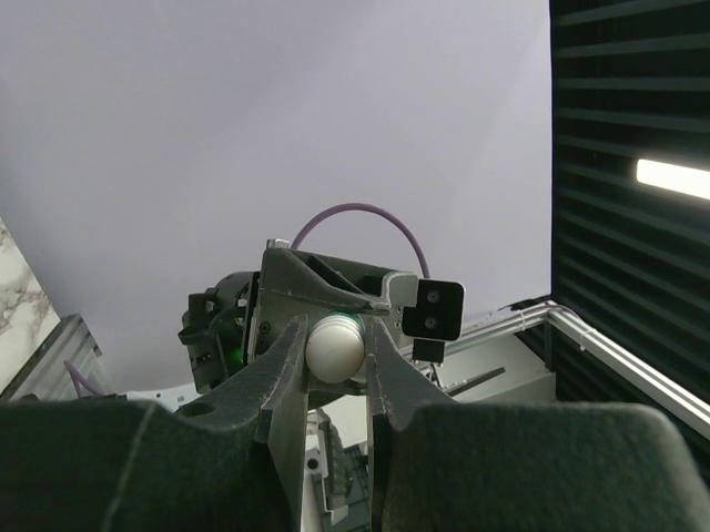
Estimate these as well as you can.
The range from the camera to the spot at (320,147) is 0.748m.
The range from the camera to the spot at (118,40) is 0.626m.
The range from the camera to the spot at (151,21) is 0.626m.
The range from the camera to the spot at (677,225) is 2.012m.
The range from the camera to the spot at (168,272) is 0.778m.
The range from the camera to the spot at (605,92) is 2.182m.
